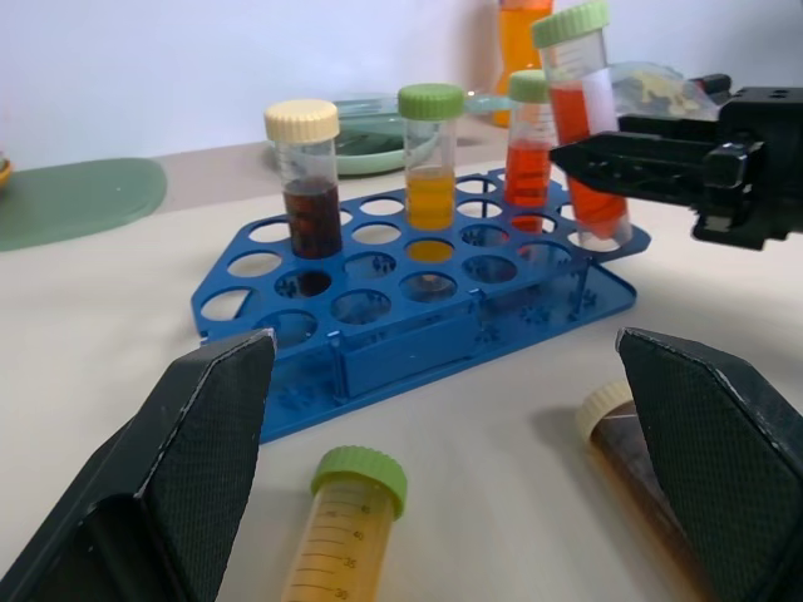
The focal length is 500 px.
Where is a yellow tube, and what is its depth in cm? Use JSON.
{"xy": [358, 483], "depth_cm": 16.6}
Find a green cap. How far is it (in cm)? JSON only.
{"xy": [344, 460], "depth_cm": 16.9}
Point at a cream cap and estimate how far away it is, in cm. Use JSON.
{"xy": [294, 122], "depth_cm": 21.7}
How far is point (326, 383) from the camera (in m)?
0.236
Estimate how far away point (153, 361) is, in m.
0.259
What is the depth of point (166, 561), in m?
0.060
